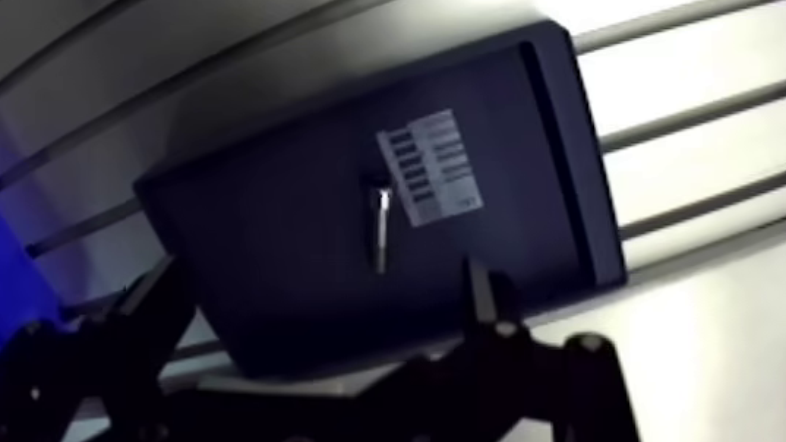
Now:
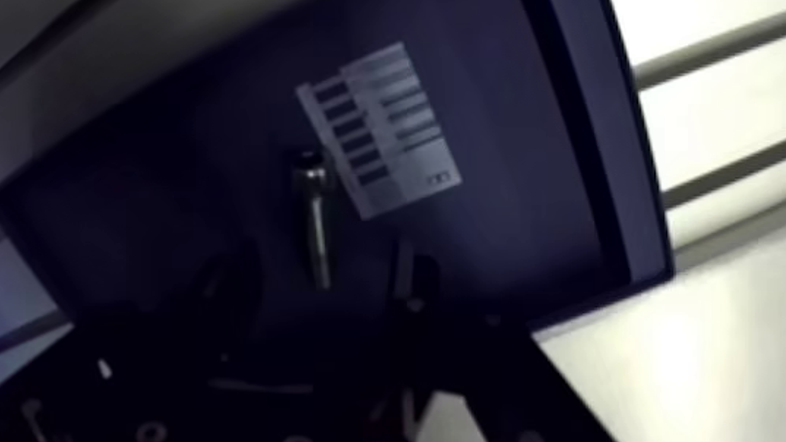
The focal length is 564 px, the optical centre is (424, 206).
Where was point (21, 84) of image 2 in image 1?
[161, 104]
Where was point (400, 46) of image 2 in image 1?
[449, 111]
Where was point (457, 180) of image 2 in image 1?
[480, 205]
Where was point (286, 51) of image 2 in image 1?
[371, 108]
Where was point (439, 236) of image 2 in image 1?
[465, 243]
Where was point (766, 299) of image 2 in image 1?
[709, 312]
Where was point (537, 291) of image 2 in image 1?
[531, 289]
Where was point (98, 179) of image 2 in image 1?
[219, 181]
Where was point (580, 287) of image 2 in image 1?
[562, 288]
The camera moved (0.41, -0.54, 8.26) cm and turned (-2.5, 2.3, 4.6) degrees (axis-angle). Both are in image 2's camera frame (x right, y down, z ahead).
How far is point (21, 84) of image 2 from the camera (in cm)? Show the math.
Same point in image 1: (161, 104)
Lens distortion: too large to triangulate
Depth by eye: about 16.5 cm
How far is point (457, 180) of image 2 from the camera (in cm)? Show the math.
Same point in image 1: (480, 205)
Lens distortion: small
With the camera's turn undone = (480, 205) rotated by (2.5, -2.3, -4.6) degrees = (456, 177)
Shift in y = 177 - 180 = -3 px, too small to triangulate
Depth by eye: about 18.2 cm
